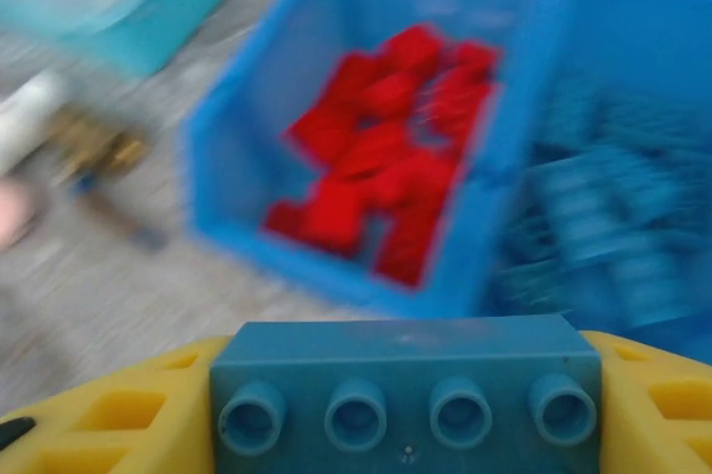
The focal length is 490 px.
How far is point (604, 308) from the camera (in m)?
0.30
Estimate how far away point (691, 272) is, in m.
0.30
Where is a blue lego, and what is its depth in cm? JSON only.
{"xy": [468, 395], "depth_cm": 6.9}
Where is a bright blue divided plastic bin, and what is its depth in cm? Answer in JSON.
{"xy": [708, 47], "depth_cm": 30.9}
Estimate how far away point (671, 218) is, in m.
0.31
